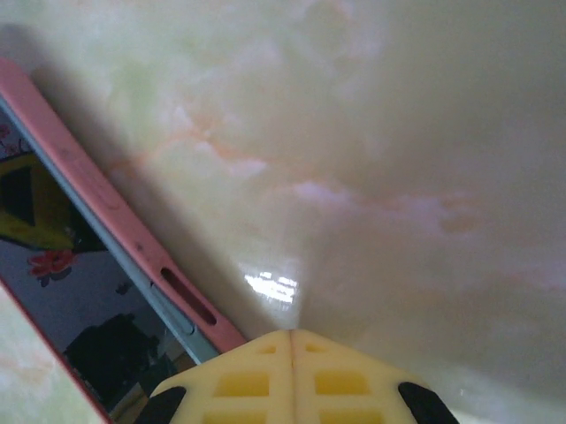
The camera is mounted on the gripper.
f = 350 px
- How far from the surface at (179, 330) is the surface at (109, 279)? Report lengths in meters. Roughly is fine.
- ~0.04 m
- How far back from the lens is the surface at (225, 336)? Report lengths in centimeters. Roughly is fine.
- ~10 cm
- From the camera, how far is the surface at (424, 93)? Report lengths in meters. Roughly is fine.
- ~0.07 m
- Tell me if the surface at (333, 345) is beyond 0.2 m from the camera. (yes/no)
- no
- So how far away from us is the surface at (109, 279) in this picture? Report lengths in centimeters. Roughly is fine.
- ~12 cm
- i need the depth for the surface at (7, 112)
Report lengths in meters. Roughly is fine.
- ~0.10 m
